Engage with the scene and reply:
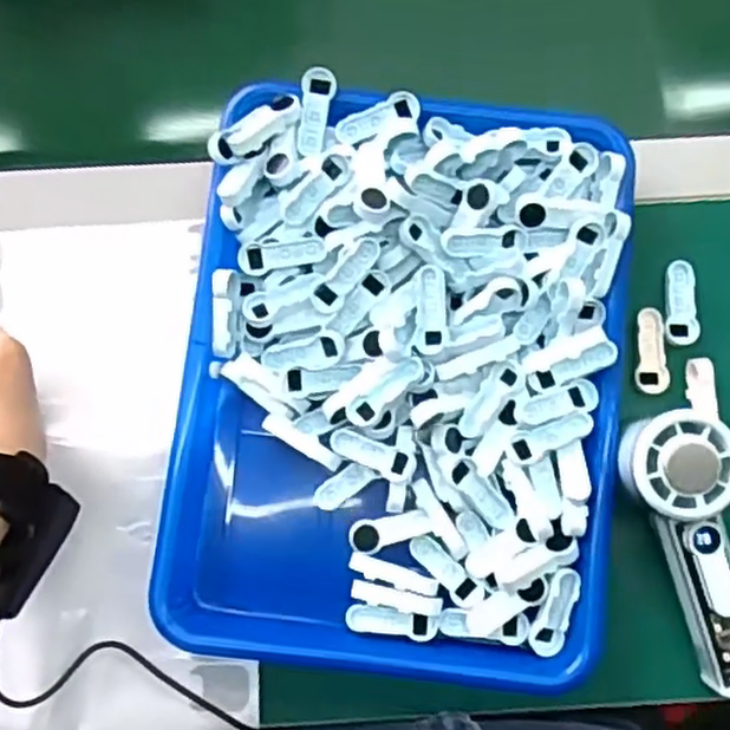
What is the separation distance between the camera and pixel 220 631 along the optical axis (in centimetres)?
46.3

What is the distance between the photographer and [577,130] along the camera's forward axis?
1.629 ft

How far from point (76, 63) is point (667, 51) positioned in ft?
3.207

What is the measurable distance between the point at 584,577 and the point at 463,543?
0.226ft

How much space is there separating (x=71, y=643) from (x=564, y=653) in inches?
11.01

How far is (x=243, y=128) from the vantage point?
49.1cm

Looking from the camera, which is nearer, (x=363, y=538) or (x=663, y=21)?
(x=363, y=538)

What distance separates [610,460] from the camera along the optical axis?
47.1 cm

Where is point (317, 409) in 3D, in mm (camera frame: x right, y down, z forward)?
(-28, 26, 490)

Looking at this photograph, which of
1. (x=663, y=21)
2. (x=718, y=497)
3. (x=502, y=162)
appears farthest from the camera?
(x=663, y=21)

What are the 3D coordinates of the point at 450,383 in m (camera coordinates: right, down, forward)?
(0.050, 0.011, 0.487)

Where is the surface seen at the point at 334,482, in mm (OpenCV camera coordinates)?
(-17, 68, 487)

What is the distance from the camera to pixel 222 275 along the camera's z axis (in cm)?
48.2

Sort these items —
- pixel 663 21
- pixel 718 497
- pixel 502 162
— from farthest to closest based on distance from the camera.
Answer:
pixel 663 21
pixel 502 162
pixel 718 497

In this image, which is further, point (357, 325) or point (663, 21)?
point (663, 21)

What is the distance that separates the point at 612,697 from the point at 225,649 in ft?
0.763

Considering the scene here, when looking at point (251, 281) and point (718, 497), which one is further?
point (251, 281)

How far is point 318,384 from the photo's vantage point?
1.587 feet

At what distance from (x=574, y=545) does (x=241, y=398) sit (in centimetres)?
21.1

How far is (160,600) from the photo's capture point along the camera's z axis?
0.461 m

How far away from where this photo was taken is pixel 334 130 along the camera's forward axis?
500 mm

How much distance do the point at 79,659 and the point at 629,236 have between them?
394mm

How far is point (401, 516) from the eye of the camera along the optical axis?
0.480m
